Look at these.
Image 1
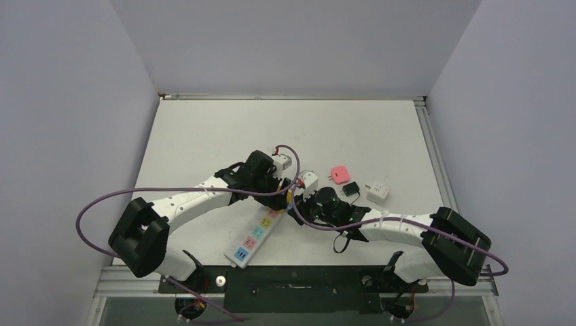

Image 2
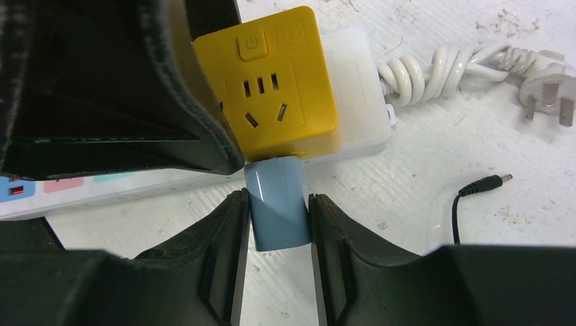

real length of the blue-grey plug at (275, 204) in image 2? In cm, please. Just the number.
4
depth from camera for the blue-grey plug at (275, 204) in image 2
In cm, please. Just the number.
13
